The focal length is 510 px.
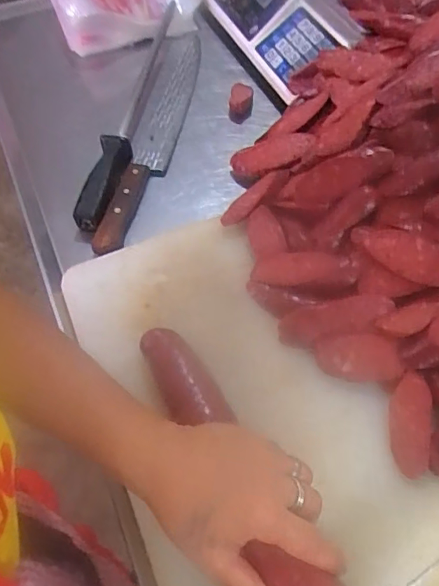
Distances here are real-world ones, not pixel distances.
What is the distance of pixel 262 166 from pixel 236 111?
128 mm

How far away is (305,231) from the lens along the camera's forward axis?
49.8 centimetres

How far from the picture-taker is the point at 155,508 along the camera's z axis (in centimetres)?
31.6

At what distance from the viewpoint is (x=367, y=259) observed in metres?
0.44

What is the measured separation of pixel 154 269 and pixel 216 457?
0.727 feet

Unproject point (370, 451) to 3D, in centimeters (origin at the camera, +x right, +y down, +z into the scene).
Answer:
(11.9, 12.5, 39.5)

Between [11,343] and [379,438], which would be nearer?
[11,343]

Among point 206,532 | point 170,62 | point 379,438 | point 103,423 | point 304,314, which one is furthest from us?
point 170,62

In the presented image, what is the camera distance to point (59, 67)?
752 millimetres

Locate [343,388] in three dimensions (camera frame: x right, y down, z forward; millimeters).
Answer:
(105, 81, 422)

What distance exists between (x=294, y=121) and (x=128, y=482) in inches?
17.03

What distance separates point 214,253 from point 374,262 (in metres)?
0.15

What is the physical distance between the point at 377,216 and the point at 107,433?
299 mm

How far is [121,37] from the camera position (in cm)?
73.2

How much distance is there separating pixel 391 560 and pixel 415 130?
366 mm

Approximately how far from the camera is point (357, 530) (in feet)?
1.19

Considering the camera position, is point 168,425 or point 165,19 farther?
point 165,19

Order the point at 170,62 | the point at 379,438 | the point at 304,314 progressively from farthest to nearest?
the point at 170,62
the point at 304,314
the point at 379,438

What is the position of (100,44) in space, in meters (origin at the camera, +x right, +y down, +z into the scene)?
(-0.168, -0.351, 0.733)

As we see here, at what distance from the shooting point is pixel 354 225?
0.46 metres

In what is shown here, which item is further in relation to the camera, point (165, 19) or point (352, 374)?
point (165, 19)

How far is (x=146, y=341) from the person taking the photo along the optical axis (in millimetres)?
428

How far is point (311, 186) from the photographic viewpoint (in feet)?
1.66
